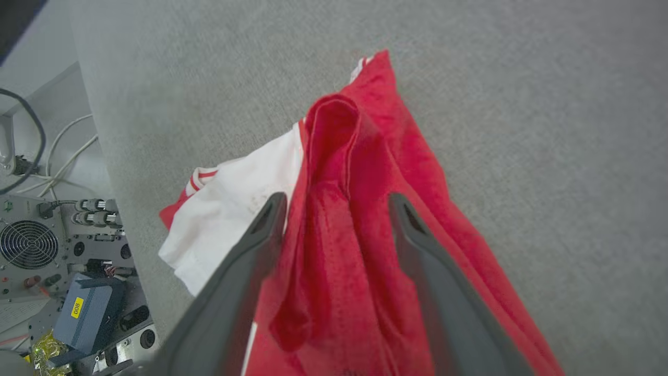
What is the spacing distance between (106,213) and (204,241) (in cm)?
37.1

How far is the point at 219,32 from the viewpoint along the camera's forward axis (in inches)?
8.51

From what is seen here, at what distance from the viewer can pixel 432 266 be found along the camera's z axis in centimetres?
7.3

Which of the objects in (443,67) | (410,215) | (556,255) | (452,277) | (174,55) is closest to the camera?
(452,277)

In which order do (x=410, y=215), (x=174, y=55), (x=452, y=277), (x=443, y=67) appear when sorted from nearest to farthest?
(x=452, y=277) < (x=410, y=215) < (x=443, y=67) < (x=174, y=55)

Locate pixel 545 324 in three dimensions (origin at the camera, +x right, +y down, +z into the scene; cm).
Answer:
(10.6, 7.0, 12.0)

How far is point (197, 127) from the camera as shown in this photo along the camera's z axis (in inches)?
7.73

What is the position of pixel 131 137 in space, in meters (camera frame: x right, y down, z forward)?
(-0.173, -0.039, 0.214)

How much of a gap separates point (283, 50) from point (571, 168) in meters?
0.207

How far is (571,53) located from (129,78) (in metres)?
0.357

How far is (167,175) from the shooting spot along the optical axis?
19.3cm

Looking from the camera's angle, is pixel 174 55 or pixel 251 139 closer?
pixel 251 139

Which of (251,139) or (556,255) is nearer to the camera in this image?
(556,255)

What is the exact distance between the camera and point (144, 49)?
0.235 meters

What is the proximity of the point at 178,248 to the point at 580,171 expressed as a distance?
24.5 centimetres

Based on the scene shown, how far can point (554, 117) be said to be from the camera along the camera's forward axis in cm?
15.0

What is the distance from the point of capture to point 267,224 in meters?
0.087

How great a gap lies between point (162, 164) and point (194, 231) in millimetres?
73

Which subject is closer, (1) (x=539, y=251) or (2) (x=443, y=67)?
(1) (x=539, y=251)

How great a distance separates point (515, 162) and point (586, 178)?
0.039 m

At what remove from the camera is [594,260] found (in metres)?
0.125

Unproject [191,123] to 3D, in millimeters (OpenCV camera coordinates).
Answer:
(-110, -47, 198)

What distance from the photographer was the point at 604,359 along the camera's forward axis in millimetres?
112
